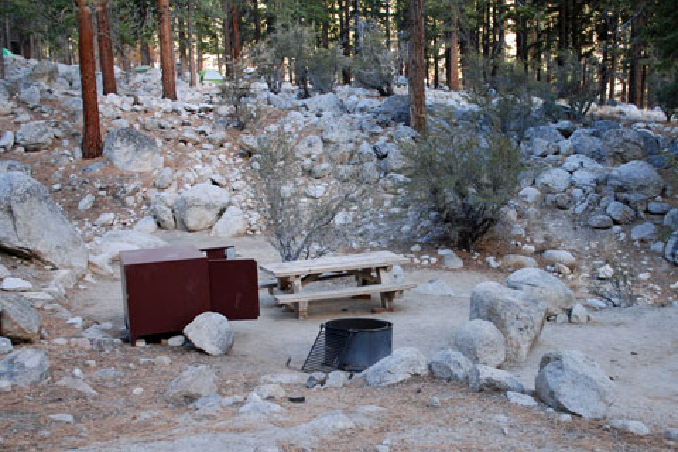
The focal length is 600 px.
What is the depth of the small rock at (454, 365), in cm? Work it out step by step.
Edges: (428, 365), (473, 365)
Real size ≈ 32.6 cm
Size in the image = 473 − 428 = 45 px
Distance = focal length × real size / size in the image = 600 × 32.6 / 45 = 434.7 cm
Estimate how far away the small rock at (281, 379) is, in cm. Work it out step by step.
Edges: (260, 378), (306, 378)
Real size ≈ 35.8 cm
Size in the image = 306 − 260 = 46 px
Distance = focal length × real size / size in the image = 600 × 35.8 / 46 = 467.0 cm
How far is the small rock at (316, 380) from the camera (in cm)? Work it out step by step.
Edges: (305, 381), (326, 381)
Real size ≈ 15.7 cm
Size in the image = 326 − 305 = 21 px
Distance = focal length × real size / size in the image = 600 × 15.7 / 21 = 448.6 cm
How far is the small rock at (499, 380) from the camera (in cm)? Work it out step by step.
Edges: (467, 382), (522, 384)
Real size ≈ 37.6 cm
Size in the image = √((522 − 467)² + (384 − 382)²) = 55 px
Distance = focal length × real size / size in the image = 600 × 37.6 / 55 = 410.2 cm
